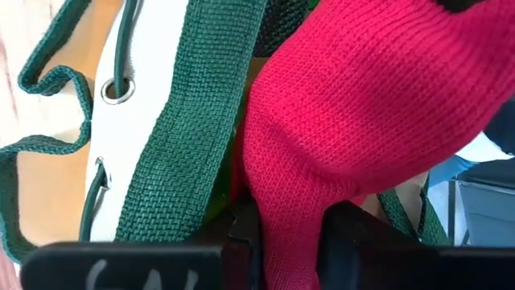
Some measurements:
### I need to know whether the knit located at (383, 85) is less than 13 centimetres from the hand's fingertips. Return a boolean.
true

